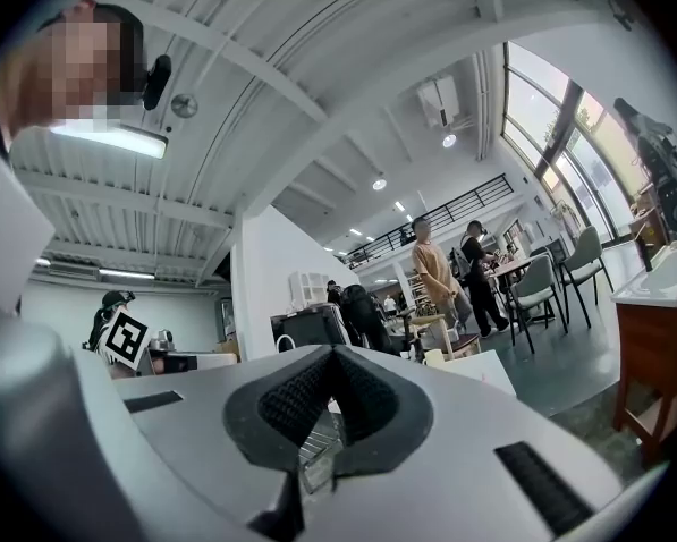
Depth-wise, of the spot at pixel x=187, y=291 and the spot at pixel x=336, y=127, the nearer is the spot at pixel x=336, y=127.
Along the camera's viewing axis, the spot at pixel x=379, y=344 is 154 cm out.
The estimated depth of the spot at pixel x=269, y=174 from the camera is 158 cm.
